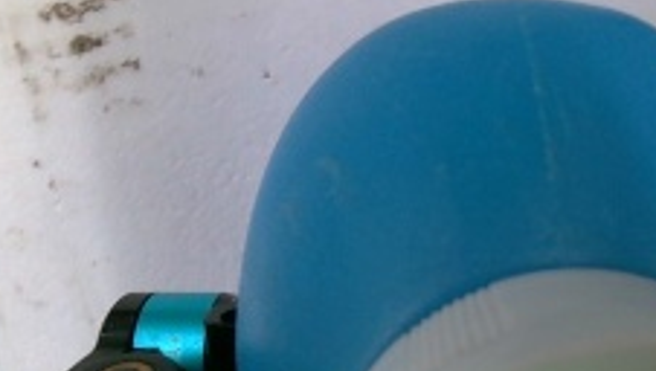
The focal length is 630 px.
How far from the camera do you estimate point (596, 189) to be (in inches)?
3.28

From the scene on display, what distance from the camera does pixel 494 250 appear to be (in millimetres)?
81

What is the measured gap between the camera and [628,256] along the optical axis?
3.10 inches

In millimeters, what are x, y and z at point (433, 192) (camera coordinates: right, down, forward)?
(15, 1, 87)

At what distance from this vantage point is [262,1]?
21.7 cm

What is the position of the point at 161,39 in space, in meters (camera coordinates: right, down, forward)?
(-0.053, -0.047, 0.223)

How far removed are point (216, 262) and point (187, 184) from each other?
2.9cm

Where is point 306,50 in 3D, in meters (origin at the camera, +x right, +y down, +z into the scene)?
(-0.006, -0.044, 0.218)

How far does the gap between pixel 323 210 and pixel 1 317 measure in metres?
0.192

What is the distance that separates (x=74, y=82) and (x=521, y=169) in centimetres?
18.2

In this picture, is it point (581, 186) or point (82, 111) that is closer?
point (581, 186)

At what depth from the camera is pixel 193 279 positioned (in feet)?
0.759

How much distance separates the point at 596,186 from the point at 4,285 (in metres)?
0.219

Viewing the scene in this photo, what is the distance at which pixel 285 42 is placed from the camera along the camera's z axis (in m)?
0.218

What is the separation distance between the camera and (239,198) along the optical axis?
22.6cm

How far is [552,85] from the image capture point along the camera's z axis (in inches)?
3.61

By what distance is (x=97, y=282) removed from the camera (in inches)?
9.25

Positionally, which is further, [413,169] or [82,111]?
[82,111]

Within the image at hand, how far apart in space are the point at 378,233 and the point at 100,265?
172 millimetres

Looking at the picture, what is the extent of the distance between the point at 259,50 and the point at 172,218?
6.5 centimetres

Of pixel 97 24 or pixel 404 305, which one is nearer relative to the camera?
pixel 404 305
